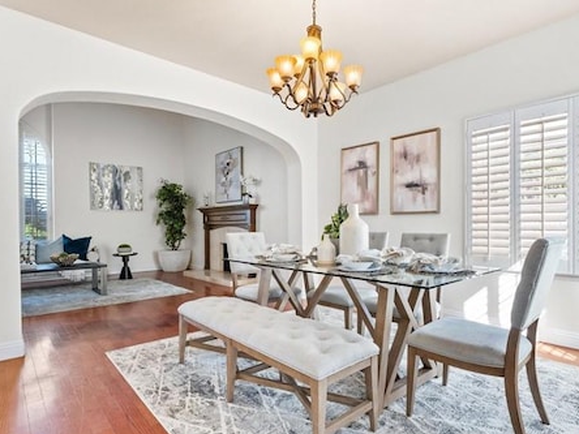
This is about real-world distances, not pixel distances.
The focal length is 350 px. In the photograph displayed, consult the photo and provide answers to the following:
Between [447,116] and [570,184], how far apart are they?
4.42 feet

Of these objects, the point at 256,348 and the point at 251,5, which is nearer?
the point at 256,348

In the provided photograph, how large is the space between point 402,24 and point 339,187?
220 centimetres

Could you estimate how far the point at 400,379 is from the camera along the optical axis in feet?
6.79

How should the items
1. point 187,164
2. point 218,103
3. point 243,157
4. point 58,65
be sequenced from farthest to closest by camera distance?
point 187,164
point 243,157
point 218,103
point 58,65

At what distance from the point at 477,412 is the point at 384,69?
132 inches

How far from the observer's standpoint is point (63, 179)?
267 inches

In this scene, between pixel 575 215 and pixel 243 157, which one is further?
pixel 243 157

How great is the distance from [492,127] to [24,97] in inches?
157

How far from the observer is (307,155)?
499 centimetres

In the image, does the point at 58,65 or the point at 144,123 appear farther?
the point at 144,123

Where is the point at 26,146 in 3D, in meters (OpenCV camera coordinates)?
(-4.51, -1.21, 6.63)

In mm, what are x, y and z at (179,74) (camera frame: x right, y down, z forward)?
(-1131, -1485, 3873)

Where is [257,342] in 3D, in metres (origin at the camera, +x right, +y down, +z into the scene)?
(-0.15, 0.62, 1.75)

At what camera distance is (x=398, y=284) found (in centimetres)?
165

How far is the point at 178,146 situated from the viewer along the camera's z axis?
322 inches

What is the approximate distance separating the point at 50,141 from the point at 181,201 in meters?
2.44

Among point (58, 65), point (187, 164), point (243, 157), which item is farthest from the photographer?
point (187, 164)

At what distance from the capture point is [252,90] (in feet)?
14.7

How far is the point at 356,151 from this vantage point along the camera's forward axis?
4.54 meters

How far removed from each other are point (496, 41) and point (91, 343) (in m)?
4.47

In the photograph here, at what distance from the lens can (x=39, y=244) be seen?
230 inches

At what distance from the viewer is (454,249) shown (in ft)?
11.5
